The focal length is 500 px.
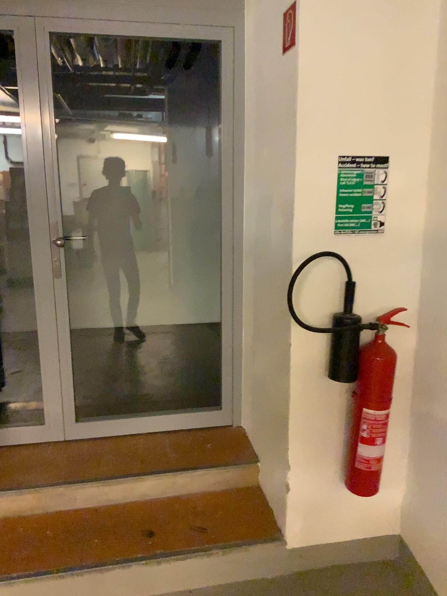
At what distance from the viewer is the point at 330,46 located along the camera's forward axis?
172 centimetres

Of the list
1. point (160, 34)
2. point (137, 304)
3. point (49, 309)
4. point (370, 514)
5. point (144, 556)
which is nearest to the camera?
point (144, 556)

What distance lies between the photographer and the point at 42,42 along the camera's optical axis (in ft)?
7.32

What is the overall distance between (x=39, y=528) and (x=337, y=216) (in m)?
1.76

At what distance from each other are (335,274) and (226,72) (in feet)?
4.11

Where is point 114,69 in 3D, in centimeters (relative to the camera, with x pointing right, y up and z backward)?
(-94, 191, -429)

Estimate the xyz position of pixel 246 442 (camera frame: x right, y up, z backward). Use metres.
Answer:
(0.12, -0.78, -2.56)

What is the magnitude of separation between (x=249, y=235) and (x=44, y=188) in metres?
1.00

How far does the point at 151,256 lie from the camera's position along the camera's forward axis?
4.70 meters

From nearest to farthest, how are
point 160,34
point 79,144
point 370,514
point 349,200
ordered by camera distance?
point 349,200 → point 370,514 → point 160,34 → point 79,144

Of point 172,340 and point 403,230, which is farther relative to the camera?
point 172,340

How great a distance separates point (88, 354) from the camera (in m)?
4.22

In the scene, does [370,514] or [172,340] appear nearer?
[370,514]

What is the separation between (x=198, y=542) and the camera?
2037 millimetres

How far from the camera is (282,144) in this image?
6.38ft

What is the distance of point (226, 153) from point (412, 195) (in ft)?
3.34

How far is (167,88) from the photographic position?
4422mm

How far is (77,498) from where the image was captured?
2229 millimetres

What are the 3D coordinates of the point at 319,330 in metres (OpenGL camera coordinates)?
(0.37, -0.15, -1.89)

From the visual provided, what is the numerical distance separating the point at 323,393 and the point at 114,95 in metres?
3.48

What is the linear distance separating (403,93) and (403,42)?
0.56 ft

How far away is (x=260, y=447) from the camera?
2.32 metres

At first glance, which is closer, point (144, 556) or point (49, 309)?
point (144, 556)
